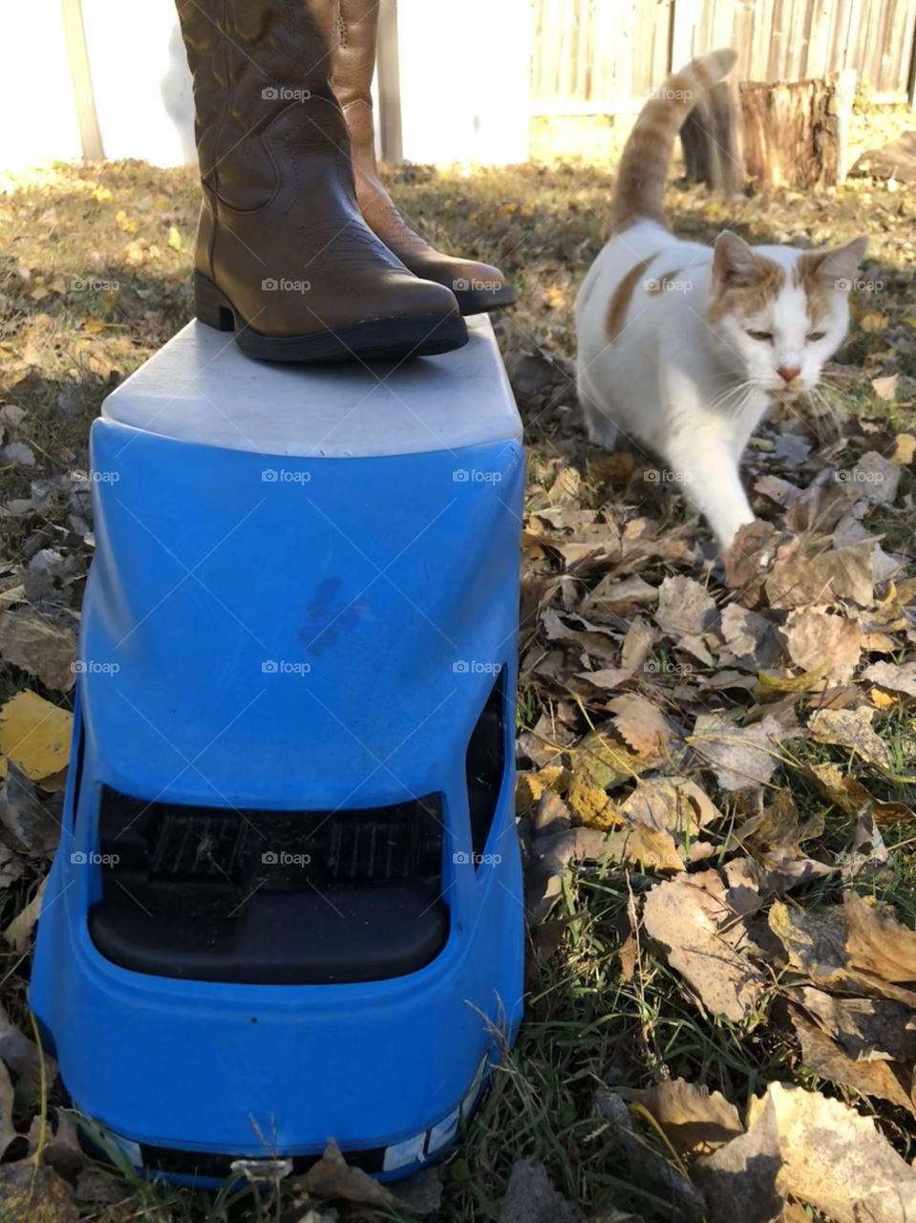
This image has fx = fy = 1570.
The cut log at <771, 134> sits 284 cm from the camera.
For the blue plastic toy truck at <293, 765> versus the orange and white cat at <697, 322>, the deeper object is the orange and white cat.
